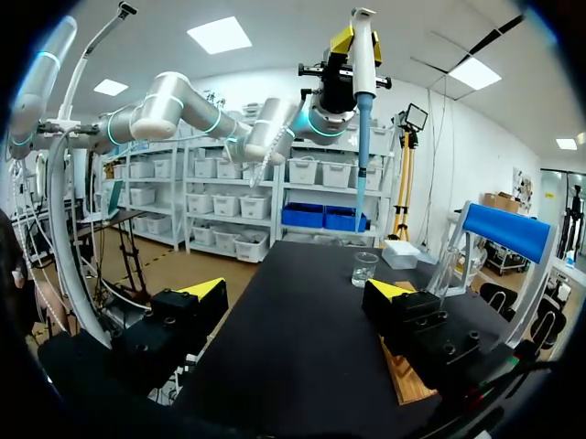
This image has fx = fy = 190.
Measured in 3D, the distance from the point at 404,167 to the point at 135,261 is 248.6cm.
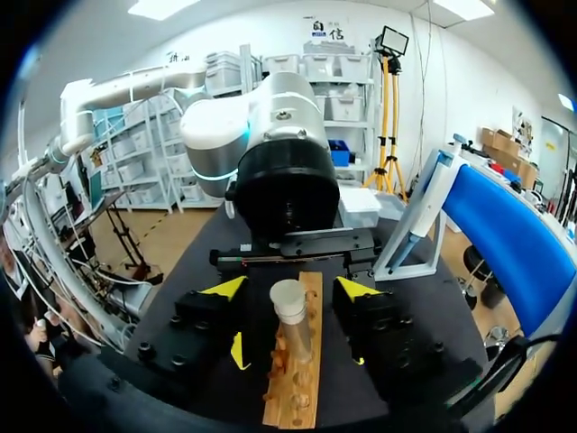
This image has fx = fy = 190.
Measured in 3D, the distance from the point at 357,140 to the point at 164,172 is 260.2cm.
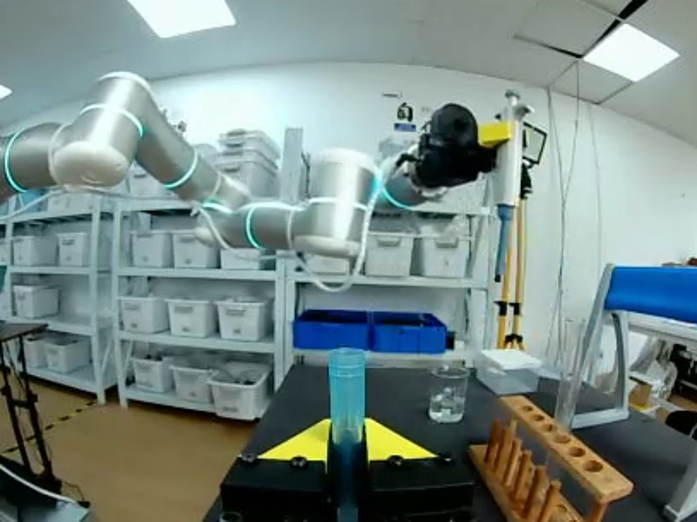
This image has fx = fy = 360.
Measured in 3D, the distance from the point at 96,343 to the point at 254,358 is 114.5cm.
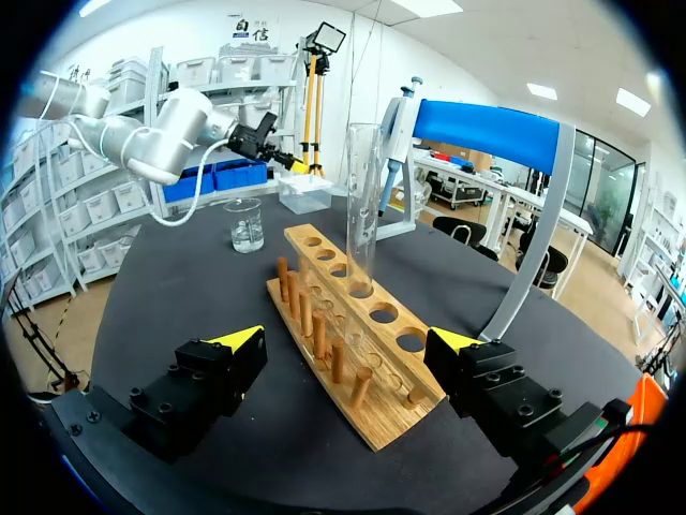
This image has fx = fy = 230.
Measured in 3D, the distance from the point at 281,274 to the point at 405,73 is 342.2cm.
